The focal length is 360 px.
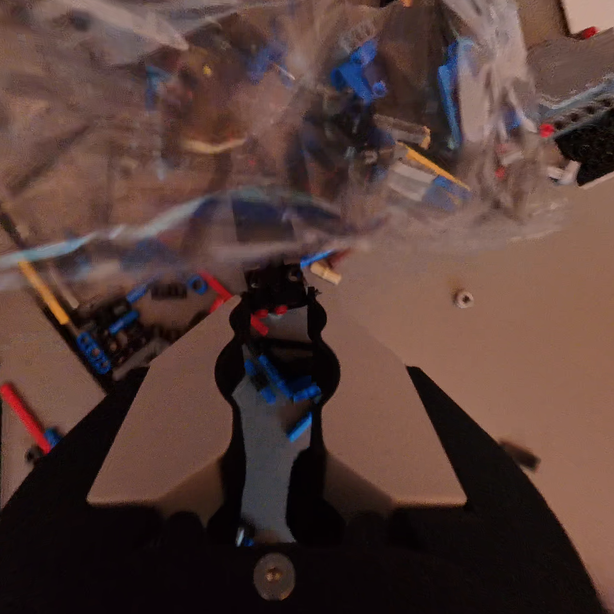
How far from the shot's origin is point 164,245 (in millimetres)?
177

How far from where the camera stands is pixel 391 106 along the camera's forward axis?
0.16 metres

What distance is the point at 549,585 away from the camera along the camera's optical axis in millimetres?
53

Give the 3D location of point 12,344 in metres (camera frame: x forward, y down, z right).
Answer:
(0.170, 0.020, -0.152)

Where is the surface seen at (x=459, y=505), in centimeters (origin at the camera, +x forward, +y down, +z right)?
(6.3, 3.5, 2.6)

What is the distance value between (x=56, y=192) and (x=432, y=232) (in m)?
0.19

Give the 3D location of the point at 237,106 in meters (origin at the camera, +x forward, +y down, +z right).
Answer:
(0.173, -0.094, -0.034)

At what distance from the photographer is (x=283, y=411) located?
0.17 meters

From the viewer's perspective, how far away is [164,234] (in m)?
0.18

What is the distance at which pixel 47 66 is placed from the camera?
7.40 inches

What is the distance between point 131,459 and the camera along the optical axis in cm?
6.5

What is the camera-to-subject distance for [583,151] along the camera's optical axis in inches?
7.73

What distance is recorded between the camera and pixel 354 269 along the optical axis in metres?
0.18

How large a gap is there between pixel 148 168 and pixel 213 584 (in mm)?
187

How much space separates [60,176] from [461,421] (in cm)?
21.2

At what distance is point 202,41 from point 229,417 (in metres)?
0.18

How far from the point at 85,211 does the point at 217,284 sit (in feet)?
0.26
